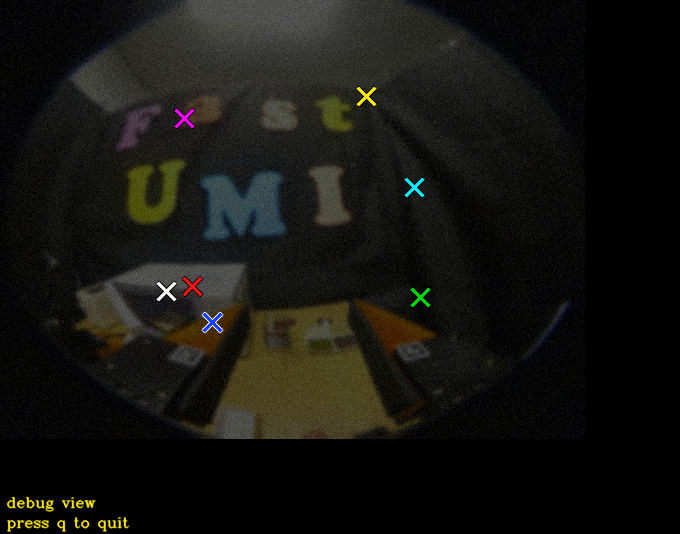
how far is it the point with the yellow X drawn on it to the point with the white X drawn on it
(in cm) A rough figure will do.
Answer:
147 centimetres
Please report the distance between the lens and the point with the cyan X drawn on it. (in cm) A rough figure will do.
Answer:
75 centimetres
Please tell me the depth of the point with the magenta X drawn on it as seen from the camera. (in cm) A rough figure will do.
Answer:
77 centimetres
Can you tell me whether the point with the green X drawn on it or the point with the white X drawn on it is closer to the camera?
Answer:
the point with the white X drawn on it
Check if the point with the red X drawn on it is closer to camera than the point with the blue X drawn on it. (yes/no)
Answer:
no
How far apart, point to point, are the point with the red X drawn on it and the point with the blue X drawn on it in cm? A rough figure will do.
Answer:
38 centimetres
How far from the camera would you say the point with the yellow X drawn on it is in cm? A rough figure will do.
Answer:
96 centimetres
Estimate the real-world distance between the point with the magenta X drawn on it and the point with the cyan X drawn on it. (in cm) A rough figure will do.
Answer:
119 centimetres
